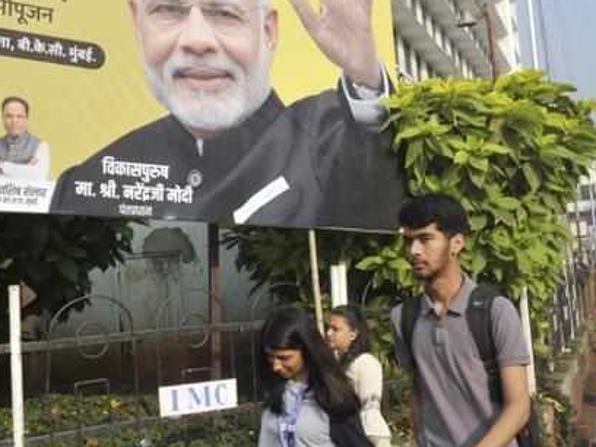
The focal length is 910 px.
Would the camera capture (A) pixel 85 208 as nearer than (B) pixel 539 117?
Yes

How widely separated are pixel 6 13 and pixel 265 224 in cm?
170

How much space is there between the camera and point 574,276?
1536 cm

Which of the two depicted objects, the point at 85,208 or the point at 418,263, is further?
the point at 85,208

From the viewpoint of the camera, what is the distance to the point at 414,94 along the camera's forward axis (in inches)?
228

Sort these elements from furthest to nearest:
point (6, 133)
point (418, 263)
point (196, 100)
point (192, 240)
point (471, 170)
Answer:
point (192, 240)
point (471, 170)
point (196, 100)
point (6, 133)
point (418, 263)

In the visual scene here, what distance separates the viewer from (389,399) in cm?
572

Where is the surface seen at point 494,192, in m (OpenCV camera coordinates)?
(1.23, -0.20, 5.60)

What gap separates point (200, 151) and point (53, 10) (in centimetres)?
99

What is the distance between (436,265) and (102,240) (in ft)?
10.2

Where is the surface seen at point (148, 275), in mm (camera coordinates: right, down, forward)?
(-1148, 399, 7076)

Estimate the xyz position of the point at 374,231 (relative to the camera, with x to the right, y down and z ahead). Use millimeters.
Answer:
(475, 49, 5560)

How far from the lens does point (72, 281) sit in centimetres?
537

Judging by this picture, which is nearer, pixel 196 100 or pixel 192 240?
pixel 196 100

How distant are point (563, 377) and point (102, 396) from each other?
4261 mm

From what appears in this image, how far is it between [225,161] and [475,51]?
41.2 metres

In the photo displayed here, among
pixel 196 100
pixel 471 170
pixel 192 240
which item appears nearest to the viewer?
pixel 196 100

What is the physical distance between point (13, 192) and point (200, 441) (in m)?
1.58

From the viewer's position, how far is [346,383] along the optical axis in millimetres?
3138

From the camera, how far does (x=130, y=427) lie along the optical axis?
4.39 m

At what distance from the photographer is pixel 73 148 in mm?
3994

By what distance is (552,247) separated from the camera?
19.8 feet

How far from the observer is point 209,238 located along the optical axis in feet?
17.3
